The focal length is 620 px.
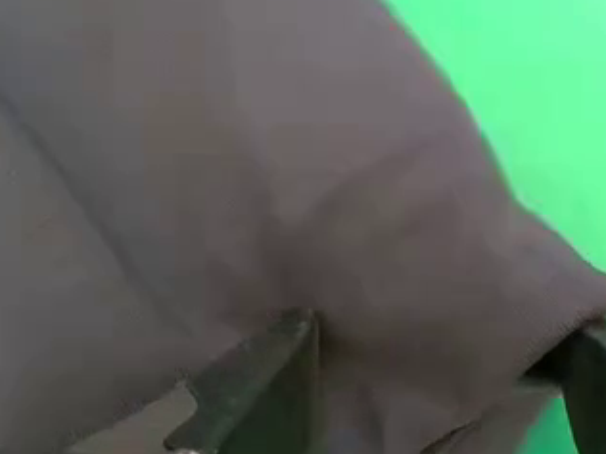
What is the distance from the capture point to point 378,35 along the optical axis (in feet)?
0.395

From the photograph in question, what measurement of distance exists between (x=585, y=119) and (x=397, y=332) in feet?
0.201

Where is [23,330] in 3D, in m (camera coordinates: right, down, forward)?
(-0.053, 0.020, 0.125)

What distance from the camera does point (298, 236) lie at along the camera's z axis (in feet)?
0.378

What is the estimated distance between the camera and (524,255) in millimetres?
103

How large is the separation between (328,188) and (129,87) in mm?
47

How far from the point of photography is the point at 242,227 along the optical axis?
0.119 m

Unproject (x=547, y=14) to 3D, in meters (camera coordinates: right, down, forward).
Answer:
(0.054, -0.047, 0.131)

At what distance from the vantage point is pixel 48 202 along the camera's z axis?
13.0cm

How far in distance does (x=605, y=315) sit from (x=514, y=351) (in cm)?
1.6

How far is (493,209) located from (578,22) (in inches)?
2.15

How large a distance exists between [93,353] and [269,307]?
0.116 feet

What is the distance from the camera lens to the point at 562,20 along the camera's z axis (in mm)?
131

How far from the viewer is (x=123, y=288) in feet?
0.412

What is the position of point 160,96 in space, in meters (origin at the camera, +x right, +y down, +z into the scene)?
(-0.028, -0.026, 0.127)

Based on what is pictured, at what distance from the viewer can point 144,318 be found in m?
0.124

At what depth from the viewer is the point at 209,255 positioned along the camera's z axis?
4.79 inches

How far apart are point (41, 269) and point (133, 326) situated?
0.071 feet
